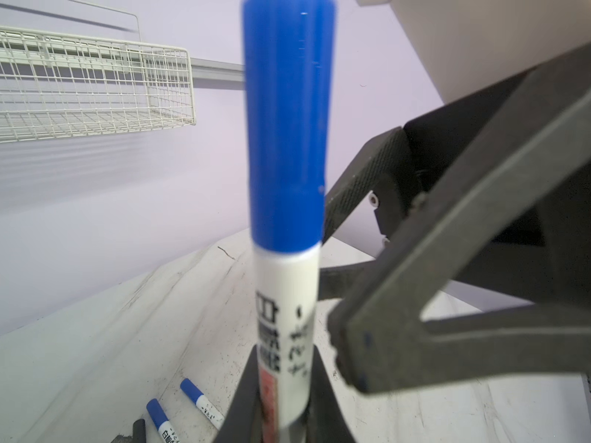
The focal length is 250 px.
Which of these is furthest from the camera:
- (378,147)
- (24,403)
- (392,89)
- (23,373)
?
(392,89)

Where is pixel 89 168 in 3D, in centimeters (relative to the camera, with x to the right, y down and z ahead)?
(-33.9, -8.2, 39.6)

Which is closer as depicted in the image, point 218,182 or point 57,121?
point 57,121

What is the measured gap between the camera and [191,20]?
428 mm

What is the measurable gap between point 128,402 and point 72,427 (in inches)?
2.28

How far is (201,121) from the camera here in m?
0.514

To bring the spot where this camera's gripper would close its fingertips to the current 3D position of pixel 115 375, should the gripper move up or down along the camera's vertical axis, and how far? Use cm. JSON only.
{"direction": "down", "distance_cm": 15.4}

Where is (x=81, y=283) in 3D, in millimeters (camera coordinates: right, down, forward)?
(-388, 105, 438)

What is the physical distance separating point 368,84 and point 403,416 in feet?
2.036

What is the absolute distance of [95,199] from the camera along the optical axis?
41.7 centimetres

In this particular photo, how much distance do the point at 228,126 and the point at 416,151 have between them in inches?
21.01

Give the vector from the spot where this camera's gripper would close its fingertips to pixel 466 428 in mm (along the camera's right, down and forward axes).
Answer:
(230, 207, 247)

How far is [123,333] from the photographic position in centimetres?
40.1

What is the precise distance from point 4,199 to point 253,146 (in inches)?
19.59

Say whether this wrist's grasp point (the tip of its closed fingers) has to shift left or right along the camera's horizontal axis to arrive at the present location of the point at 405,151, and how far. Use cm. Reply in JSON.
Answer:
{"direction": "right", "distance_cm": 5.1}

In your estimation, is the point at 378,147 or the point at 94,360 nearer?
the point at 378,147

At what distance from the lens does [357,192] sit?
9.8 cm

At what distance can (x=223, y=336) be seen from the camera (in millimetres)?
417

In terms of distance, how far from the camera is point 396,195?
107mm

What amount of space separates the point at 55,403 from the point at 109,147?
349 millimetres

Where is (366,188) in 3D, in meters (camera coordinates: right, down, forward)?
(0.028, -0.012, 0.100)

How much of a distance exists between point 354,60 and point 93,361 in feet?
2.501

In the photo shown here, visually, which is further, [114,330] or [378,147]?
[114,330]

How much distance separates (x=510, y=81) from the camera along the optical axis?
0.233 ft

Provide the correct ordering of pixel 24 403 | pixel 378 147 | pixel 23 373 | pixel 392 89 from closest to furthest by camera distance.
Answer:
pixel 378 147 < pixel 24 403 < pixel 23 373 < pixel 392 89

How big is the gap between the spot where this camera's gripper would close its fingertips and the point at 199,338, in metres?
0.375

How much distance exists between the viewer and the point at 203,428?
1.009 feet
